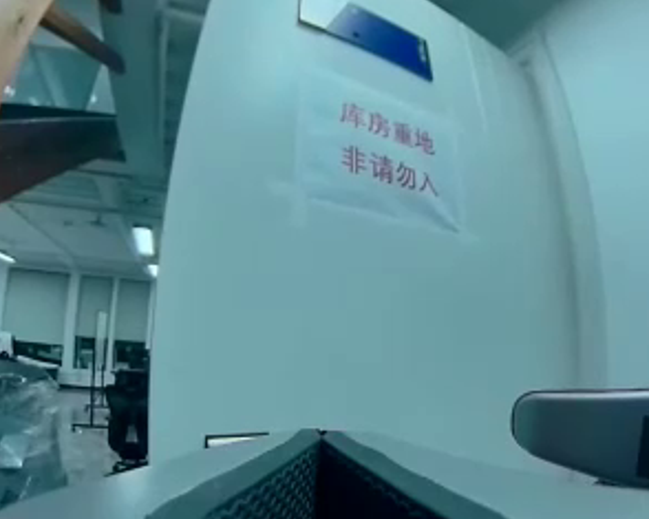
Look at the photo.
(1) distance from the spot at <451, 12> to the spot at <219, 219>? Report lengths in cm.
Solution: 134.8 cm.
(2) what is distance of the spot at <71, 135> to the camera
Report lengths in cm.
Solution: 98.4 cm.
(3) The spot at <149, 71> is further than the spot at <219, 219> by how much? Report lengths in cm.
Solution: 87.4 cm.
(4) Hey, which is nearer the camera, the spot at <451, 12> or the spot at <23, 301>?
Solution: The spot at <451, 12>.
(5) Could you estimate how far the spot at <442, 122> is from the camera? Report lengths in cm.
Solution: 55.5 cm.
(6) How far is the spot at <149, 71> away from the spot at <71, 135>? Report lengths in cm.
Solution: 46.2 cm.
(7) Estimate depth: the spot at <332, 126>. Report lengths in cm.
Solution: 44.2 cm.
